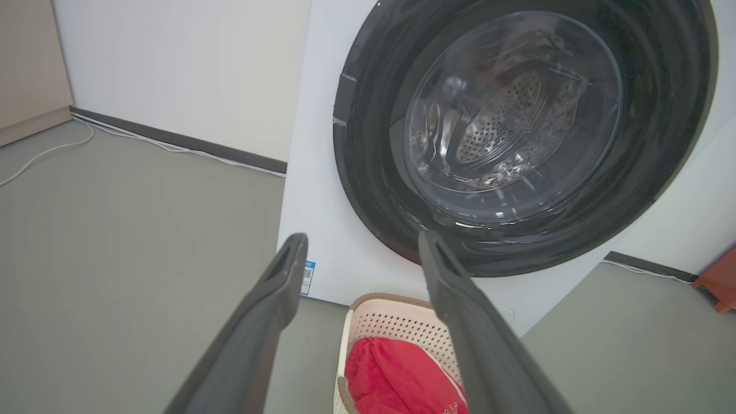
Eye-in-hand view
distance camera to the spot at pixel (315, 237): 508 mm
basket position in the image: (397, 325)
